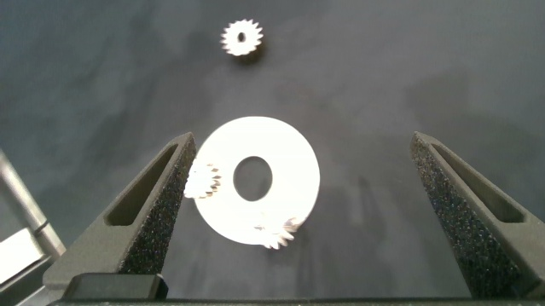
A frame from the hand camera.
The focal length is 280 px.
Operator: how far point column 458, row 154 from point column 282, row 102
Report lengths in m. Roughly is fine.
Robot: 0.19
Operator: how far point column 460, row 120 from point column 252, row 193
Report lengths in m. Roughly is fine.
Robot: 0.22
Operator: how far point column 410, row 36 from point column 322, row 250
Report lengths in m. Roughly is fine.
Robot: 0.24
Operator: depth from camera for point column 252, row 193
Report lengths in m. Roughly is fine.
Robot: 0.30
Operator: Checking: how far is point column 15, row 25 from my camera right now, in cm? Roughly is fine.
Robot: 41
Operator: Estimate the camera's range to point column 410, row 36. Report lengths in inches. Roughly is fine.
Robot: 11
